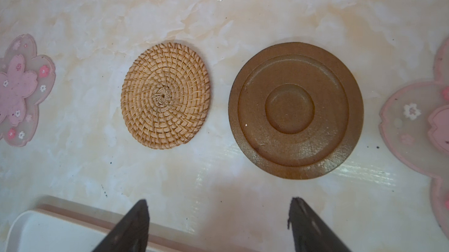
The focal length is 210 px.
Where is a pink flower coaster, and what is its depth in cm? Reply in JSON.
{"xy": [17, 79], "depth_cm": 29.7}
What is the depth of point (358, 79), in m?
0.174
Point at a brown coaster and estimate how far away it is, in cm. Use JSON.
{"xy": [296, 99], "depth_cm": 17.9}
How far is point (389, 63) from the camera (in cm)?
16.9
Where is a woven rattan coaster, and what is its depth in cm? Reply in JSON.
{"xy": [166, 87], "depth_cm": 22.0}
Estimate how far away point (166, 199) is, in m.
0.204
